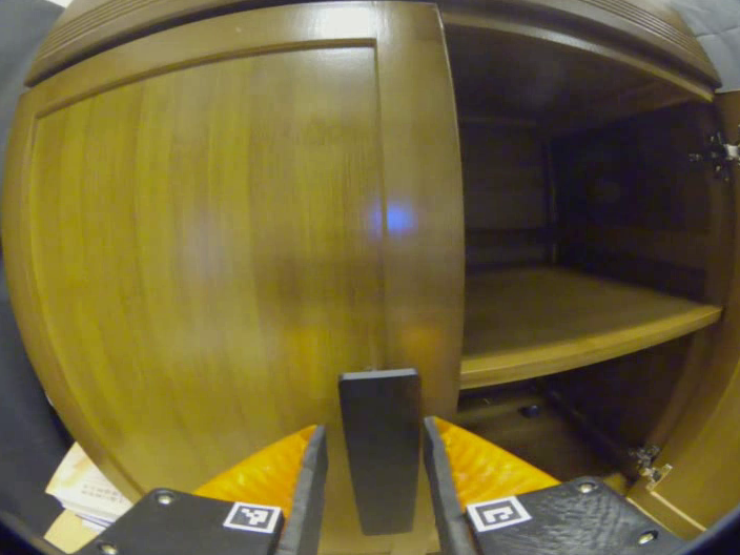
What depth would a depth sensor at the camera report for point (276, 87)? roughly 11.1 cm
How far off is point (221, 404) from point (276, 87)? roughly 16.2 cm
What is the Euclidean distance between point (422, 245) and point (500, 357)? roughly 12.3 cm
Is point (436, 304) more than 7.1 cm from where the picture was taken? yes
